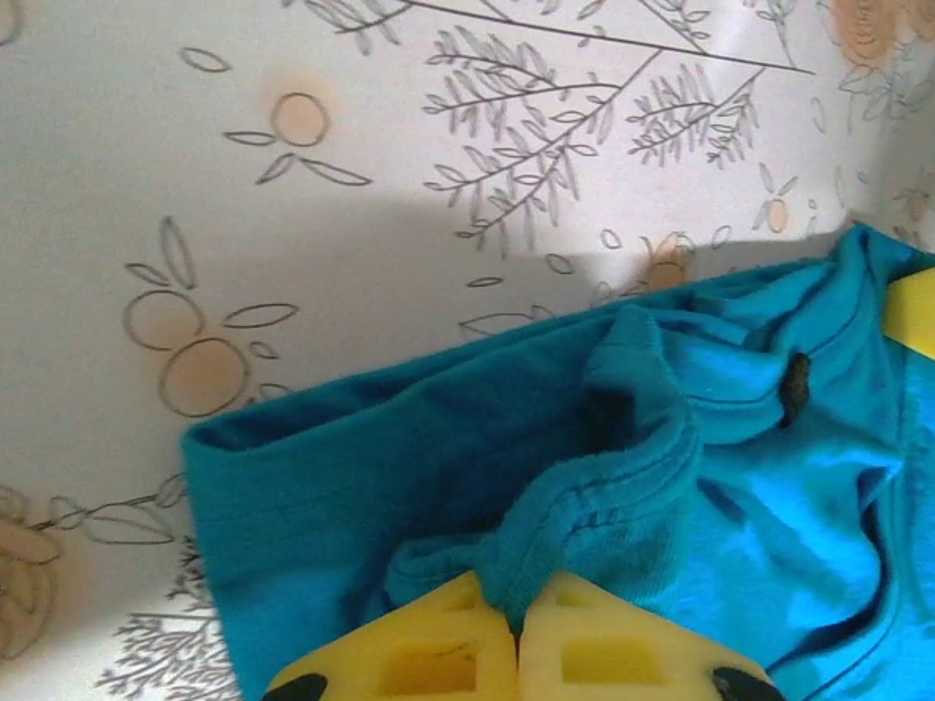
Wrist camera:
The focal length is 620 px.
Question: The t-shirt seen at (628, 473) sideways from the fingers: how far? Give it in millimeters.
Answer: right by 17 mm

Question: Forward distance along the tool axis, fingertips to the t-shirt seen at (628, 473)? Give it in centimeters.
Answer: approx. 1.1 cm

